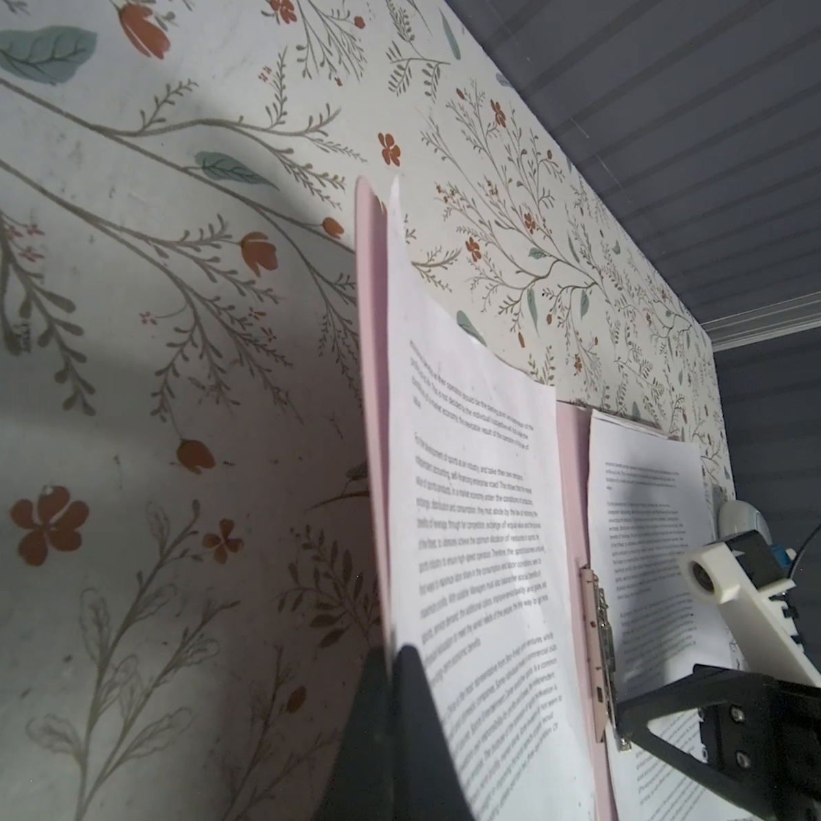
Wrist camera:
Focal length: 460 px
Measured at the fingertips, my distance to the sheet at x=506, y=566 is 0.130 meters.
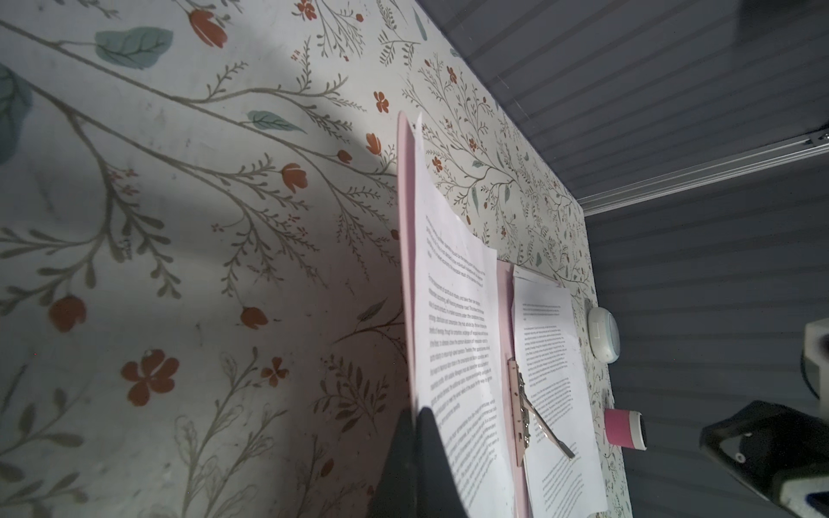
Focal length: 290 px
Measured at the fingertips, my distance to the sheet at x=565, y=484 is 0.368 meters.
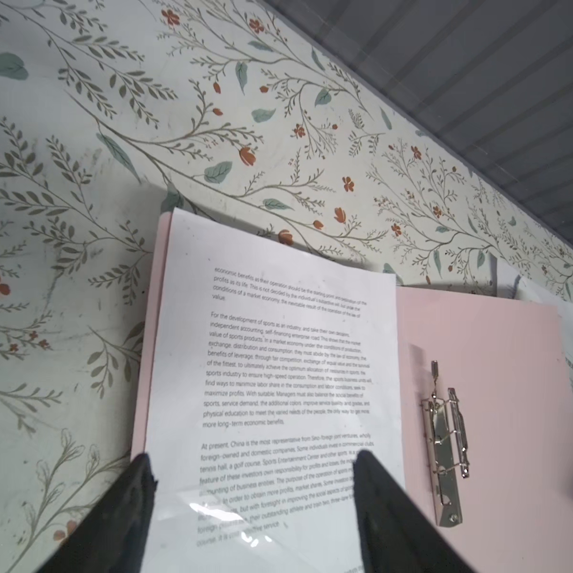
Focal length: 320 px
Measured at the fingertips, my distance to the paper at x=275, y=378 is 0.125 meters.
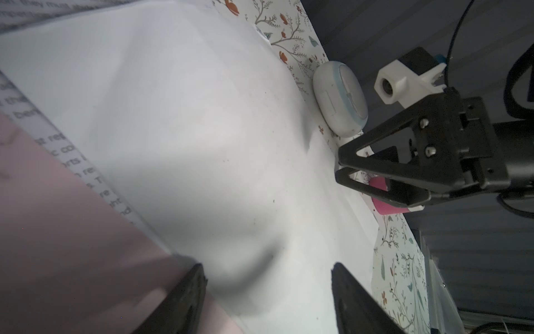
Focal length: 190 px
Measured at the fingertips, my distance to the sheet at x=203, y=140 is 0.082 meters.
